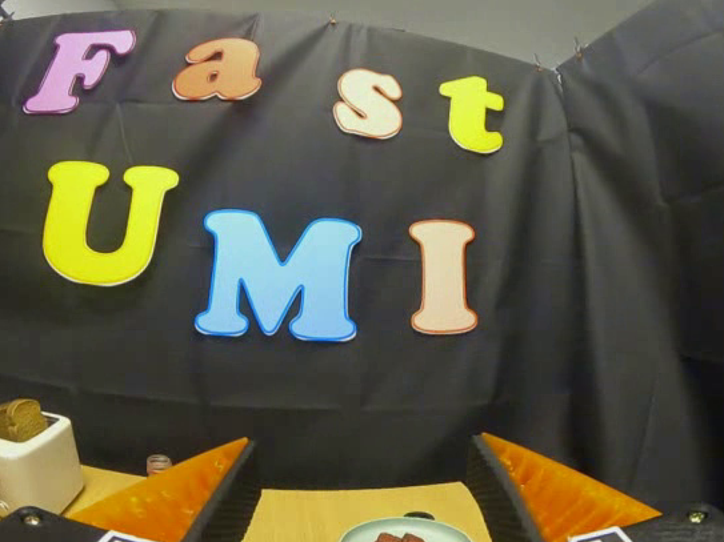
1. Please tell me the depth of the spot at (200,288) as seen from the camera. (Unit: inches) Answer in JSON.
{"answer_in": 34.5}
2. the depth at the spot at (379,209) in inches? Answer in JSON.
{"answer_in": 38.7}
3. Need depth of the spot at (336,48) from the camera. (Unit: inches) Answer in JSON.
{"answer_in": 41.2}
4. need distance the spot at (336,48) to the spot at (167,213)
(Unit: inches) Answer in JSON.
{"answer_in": 27.0}
